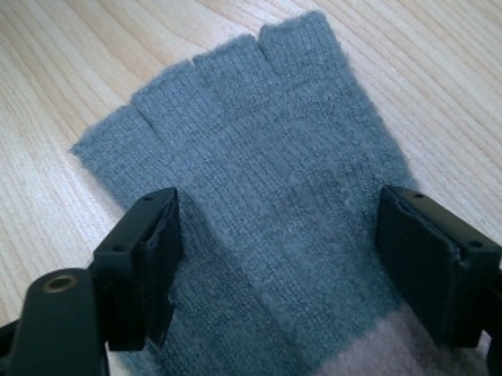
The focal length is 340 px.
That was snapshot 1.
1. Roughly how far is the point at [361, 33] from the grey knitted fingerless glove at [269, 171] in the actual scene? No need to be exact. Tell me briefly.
About 74 mm.
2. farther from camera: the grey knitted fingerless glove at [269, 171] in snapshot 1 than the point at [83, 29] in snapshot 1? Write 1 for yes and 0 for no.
0
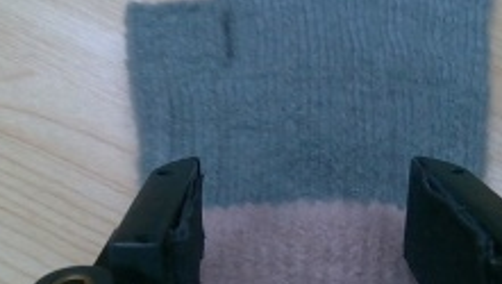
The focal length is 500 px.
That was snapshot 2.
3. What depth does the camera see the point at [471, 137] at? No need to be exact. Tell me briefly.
Estimated at 144 mm.
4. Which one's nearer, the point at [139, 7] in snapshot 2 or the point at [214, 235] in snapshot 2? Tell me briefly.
The point at [214, 235] in snapshot 2, it seems.
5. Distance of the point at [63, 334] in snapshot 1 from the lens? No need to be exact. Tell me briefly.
The depth is 51 mm.
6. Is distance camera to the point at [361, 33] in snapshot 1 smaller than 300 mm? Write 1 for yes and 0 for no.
1
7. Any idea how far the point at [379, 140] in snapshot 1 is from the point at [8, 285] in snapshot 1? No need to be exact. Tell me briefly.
I'd say 131 mm.
